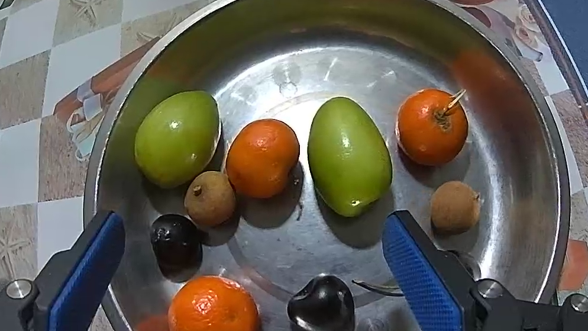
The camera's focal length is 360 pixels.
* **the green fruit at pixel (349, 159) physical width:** 0.03 m
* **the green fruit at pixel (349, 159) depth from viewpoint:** 0.15 m
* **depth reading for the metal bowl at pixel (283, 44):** 0.21 m
